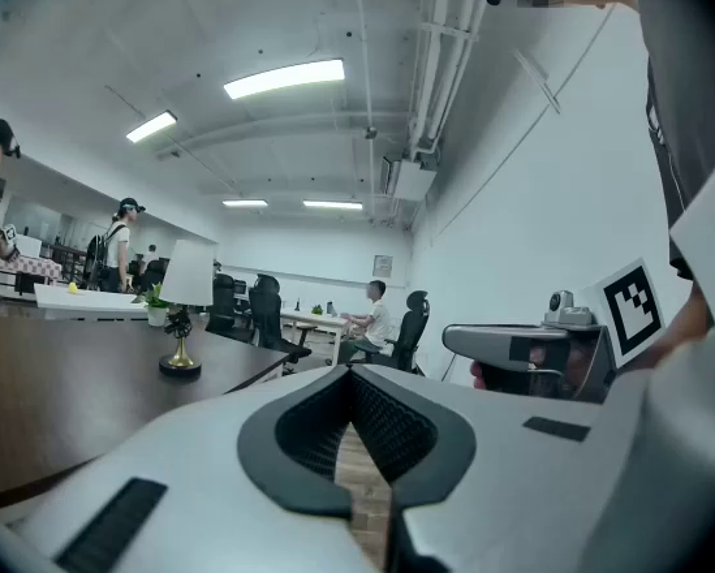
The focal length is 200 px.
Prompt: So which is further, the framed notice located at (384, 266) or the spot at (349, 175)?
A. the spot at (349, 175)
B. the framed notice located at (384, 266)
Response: B

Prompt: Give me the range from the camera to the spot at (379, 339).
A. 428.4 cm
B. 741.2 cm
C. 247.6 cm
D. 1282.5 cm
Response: C

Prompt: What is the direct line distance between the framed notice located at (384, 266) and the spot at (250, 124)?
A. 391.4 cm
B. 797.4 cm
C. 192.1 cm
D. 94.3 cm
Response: A

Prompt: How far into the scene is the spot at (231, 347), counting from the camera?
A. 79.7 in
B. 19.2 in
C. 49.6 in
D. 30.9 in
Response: D

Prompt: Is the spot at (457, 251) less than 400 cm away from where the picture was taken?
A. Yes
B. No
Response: A

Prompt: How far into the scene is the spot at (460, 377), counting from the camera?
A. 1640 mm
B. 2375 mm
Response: A

